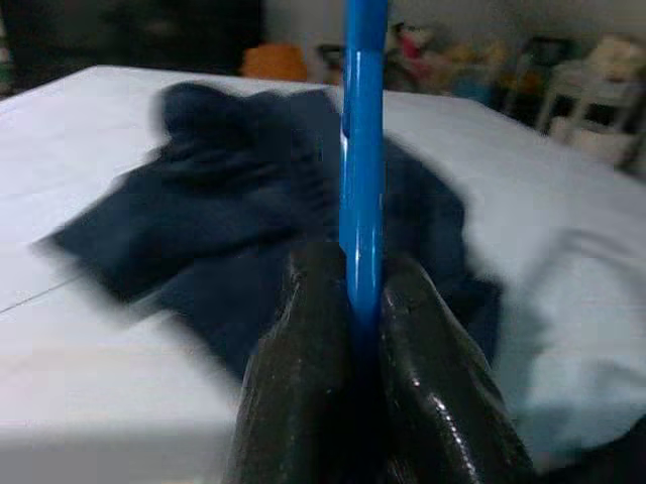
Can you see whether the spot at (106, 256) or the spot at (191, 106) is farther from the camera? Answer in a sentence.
Between the spot at (106, 256) and the spot at (191, 106), the one lying at greater depth is the spot at (191, 106).
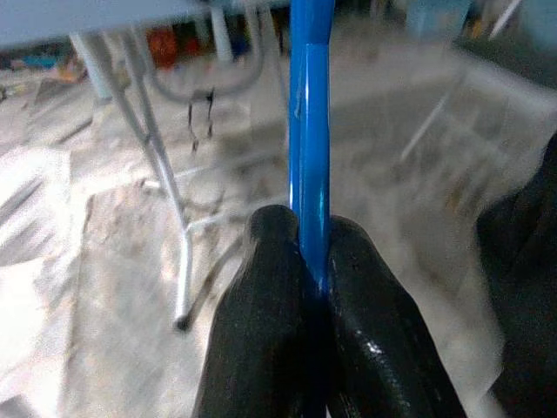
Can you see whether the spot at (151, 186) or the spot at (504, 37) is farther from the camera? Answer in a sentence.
Between the spot at (151, 186) and the spot at (504, 37), the one lying at greater depth is the spot at (151, 186).
